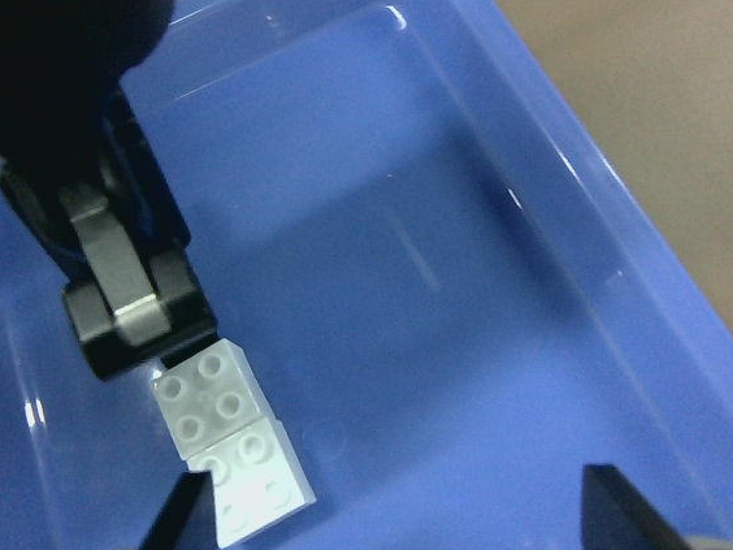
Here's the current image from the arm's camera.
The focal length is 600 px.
pixel (281,150) z distance from camera: 0.271 m
measured distance pixel (520,189) to pixel (250,484): 0.150 m
depth of pixel (365,529): 0.218 m
pixel (250,484) or pixel (520,189) in front: pixel (250,484)
closer: pixel (11,470) or pixel (653,277): pixel (653,277)
pixel (243,514) observed depth: 0.206 m
